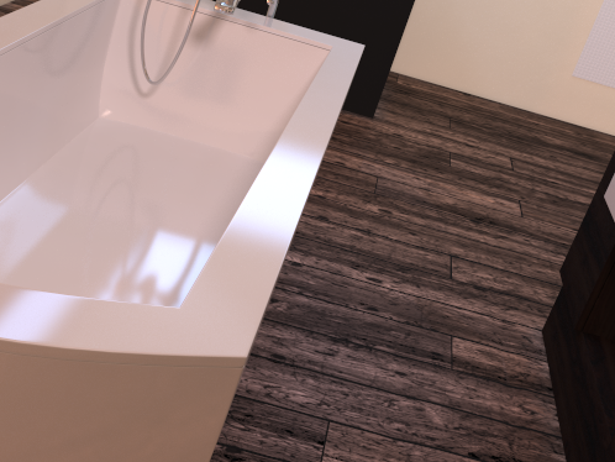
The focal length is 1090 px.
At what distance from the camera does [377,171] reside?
4.39 m

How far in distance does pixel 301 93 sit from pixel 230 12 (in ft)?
1.34

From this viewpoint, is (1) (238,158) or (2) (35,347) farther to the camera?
(1) (238,158)

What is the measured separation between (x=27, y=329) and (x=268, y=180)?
0.74 metres

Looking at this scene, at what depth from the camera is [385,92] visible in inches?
222

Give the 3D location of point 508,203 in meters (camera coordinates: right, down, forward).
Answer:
(0.82, -0.11, 4.45)

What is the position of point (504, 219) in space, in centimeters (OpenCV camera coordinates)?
(77, -5, 424)

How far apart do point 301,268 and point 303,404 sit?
0.77m

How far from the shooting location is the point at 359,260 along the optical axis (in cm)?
350

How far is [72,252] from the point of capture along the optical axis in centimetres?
236

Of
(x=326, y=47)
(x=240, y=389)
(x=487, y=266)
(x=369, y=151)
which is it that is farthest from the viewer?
(x=369, y=151)

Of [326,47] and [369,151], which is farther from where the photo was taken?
[369,151]

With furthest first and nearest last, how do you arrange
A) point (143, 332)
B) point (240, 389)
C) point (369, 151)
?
point (369, 151)
point (240, 389)
point (143, 332)

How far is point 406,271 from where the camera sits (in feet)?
11.5

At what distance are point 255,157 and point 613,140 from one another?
11.1 ft

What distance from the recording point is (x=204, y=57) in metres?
3.20

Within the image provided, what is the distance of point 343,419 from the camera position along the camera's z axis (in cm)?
260

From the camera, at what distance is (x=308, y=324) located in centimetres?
300

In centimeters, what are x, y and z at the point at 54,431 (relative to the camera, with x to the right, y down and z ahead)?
(-31, 25, 138)

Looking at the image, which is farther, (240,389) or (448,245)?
(448,245)

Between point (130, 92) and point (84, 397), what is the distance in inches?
78.0

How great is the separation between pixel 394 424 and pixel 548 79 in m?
3.82

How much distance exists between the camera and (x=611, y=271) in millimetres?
2812
